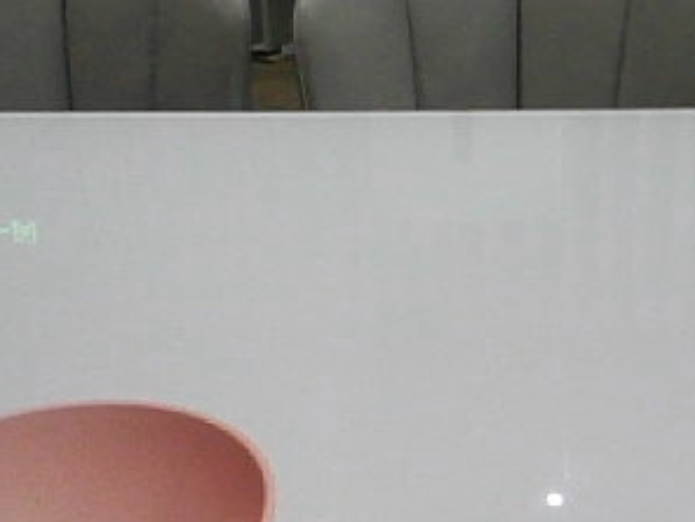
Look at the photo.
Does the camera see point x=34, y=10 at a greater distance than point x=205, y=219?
yes

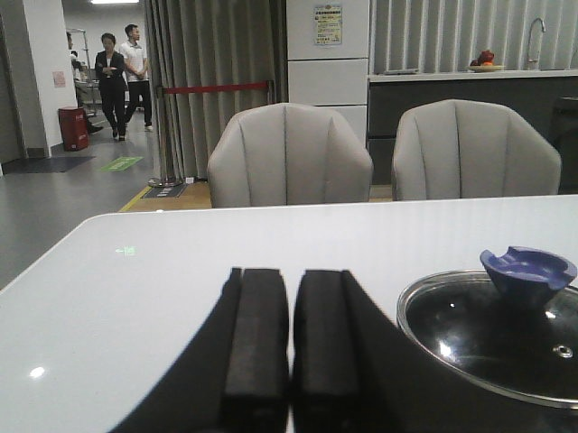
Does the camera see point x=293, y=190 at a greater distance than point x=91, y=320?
yes

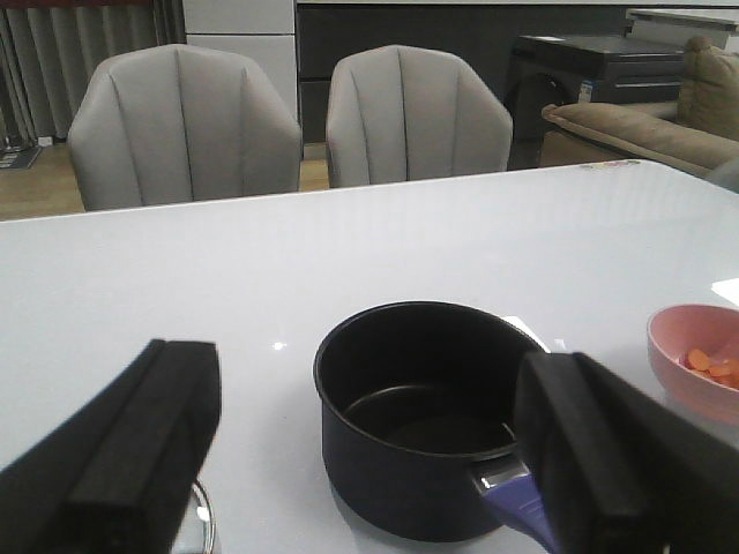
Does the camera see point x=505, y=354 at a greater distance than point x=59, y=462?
yes

